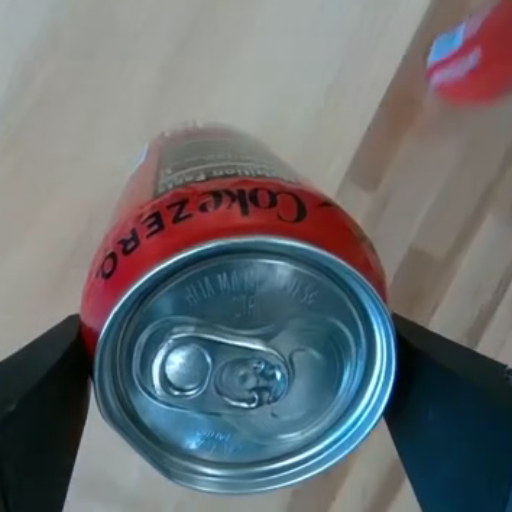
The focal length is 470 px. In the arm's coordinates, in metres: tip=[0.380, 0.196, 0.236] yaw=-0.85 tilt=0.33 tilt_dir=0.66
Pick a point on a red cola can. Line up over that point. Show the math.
Red cola can: pixel (237, 329)
Where the gripper would land: (231, 337)
Error right in the image ≈ -0.003 m
Error up in the image ≈ 0.008 m
Image right, in the arm's axes = (cos(yaw), sin(yaw)) = (cos(-0.85), sin(-0.85)) = (0.660, -0.751)
Image up, in the arm's axes = (-sin(yaw), cos(yaw)) = (0.751, 0.660)
Move = error right · image right + error up · image up = -0.003 · (0.660, -0.751) + 0.008 · (0.751, 0.660) = (0.004, 0.008) m
Target = tip + move = (0.380, 0.196) + (0.004, 0.008) = (0.384, 0.204) m
Length of the move = √(0.004² + 0.008²) = 0.009 m
Lined up already (within 0.02 m)? 0.009 < 0.02, so yes
